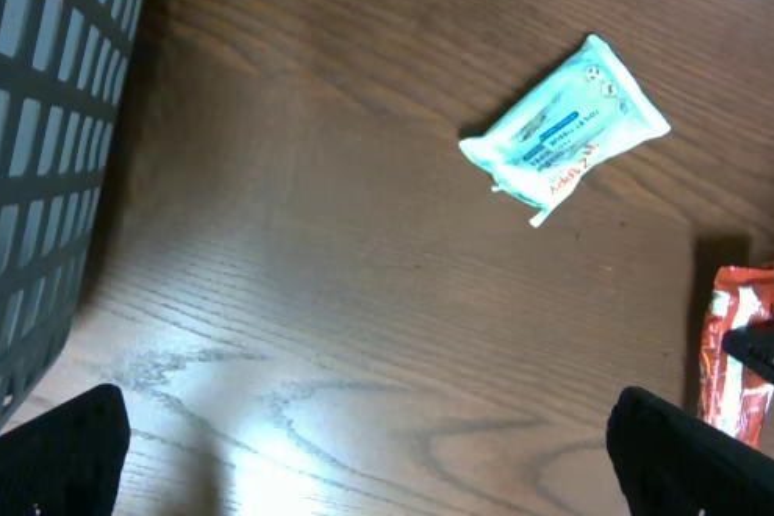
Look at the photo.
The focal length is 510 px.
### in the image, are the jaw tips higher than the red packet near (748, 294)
No.

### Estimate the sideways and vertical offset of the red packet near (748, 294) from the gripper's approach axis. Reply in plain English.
The gripper should go 279 mm to the right and 127 mm down.

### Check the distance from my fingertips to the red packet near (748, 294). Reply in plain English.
About 390 mm straight-line.

